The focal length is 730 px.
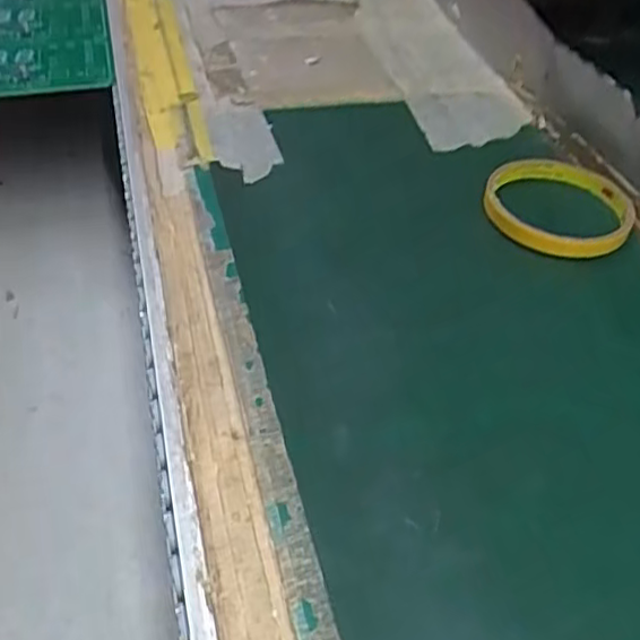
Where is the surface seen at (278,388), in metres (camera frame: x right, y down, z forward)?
(-0.018, 0.030, 0.318)

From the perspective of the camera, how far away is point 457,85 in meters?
0.525

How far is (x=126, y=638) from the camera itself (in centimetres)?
35.7

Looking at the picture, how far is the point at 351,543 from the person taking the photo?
26.6 centimetres

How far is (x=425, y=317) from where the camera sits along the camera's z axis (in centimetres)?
36.7

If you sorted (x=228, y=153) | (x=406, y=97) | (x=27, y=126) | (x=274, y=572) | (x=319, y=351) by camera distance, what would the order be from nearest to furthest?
(x=274, y=572)
(x=319, y=351)
(x=228, y=153)
(x=406, y=97)
(x=27, y=126)

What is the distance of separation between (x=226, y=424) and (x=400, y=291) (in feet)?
0.406

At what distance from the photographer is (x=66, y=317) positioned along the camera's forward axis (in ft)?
1.659

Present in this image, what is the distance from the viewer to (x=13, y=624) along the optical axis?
1.175 feet

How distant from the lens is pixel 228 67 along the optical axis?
529mm

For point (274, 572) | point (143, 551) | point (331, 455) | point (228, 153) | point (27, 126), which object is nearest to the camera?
point (274, 572)

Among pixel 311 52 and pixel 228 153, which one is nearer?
pixel 228 153

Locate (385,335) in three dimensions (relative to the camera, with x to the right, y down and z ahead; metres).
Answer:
(0.031, 0.007, 0.352)

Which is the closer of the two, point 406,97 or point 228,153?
point 228,153

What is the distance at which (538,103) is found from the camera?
492 mm

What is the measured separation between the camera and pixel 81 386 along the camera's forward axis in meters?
0.465

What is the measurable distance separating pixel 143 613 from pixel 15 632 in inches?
2.40

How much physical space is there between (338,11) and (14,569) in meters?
0.473

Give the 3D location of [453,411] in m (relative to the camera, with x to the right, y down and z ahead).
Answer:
(0.060, 0.041, 0.325)

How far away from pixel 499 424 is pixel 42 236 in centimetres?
41.1

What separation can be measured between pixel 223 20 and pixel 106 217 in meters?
0.177

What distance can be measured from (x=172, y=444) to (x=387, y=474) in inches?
3.51
